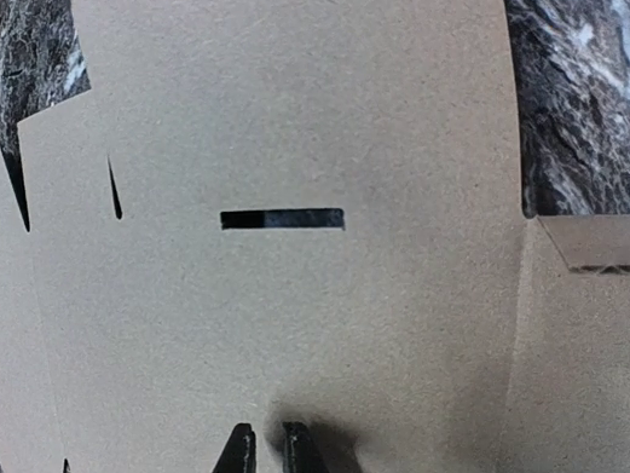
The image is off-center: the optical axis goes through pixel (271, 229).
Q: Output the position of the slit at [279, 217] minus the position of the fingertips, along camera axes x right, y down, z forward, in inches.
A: (0.1, -2.2, 0.2)
